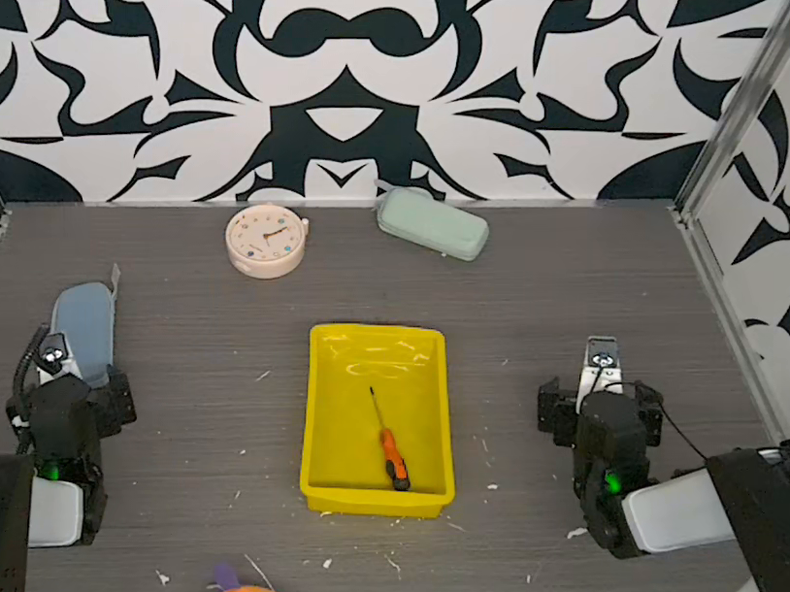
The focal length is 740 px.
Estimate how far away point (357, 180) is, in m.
1.247
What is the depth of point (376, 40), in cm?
106.0
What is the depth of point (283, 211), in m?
1.186
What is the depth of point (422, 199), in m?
1.233
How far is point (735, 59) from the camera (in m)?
1.064
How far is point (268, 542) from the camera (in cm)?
88.1
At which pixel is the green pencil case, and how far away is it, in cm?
(458, 232), 116.7 cm
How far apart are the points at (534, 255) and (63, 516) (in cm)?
83.9
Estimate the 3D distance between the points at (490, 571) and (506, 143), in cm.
66.0
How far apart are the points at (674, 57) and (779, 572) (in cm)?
81.7
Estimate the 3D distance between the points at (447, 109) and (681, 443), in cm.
58.8
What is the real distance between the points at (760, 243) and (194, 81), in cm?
87.8
